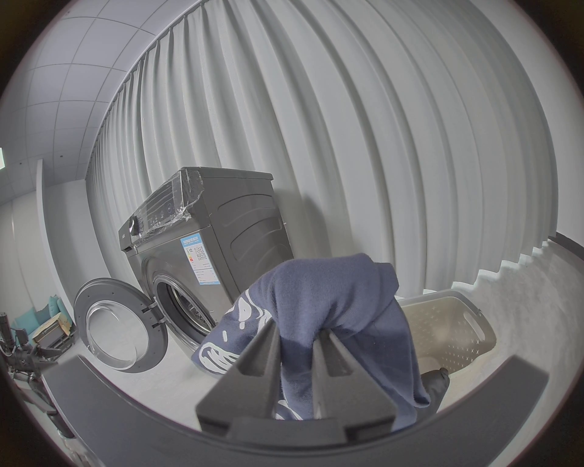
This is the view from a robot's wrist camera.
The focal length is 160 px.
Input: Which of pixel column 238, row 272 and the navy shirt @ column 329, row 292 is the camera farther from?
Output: Pixel column 238, row 272
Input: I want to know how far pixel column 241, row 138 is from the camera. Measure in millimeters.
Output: 763mm
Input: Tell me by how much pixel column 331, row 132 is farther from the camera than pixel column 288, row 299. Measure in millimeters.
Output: 601mm
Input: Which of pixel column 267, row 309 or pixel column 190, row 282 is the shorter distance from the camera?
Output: Pixel column 267, row 309
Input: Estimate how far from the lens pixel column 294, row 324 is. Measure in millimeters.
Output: 71mm
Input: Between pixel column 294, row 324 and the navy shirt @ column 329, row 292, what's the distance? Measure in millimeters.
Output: 23mm
